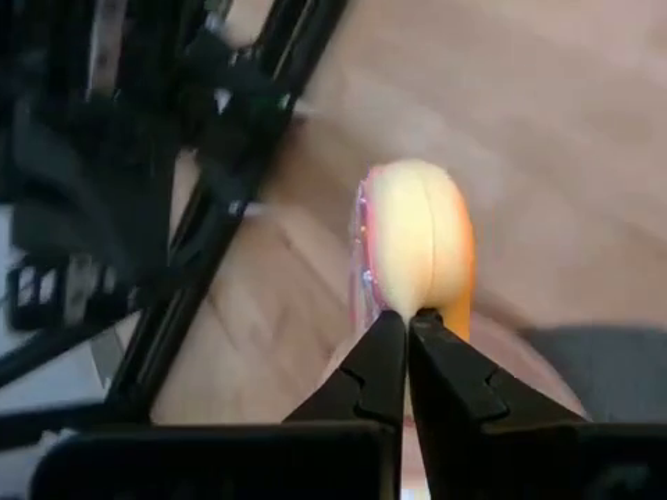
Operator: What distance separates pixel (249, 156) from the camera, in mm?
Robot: Around 417 millimetres.
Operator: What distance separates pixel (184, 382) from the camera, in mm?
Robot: Around 512 millimetres.
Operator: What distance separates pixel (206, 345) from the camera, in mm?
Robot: Around 486 millimetres.
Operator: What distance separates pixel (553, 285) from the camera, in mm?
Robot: Around 237 millimetres.
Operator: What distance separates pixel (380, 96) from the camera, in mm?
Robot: Around 341 millimetres.
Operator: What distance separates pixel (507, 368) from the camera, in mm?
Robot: Around 237 millimetres.
